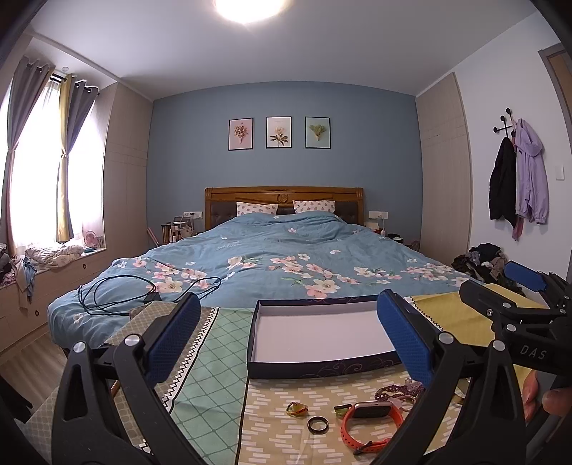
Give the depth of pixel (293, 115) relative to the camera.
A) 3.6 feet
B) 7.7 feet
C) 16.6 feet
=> B) 7.7 feet
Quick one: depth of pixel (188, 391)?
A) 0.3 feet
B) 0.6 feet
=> B) 0.6 feet
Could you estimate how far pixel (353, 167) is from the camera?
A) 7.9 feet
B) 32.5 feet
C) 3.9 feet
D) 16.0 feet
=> A) 7.9 feet
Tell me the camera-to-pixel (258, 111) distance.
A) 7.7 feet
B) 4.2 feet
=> A) 7.7 feet
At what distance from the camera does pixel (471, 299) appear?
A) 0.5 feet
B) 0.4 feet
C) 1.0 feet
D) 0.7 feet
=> B) 0.4 feet
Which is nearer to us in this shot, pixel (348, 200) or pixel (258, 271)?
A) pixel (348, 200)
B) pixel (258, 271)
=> B) pixel (258, 271)
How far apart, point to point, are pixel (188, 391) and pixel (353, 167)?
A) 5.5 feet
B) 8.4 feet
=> B) 8.4 feet
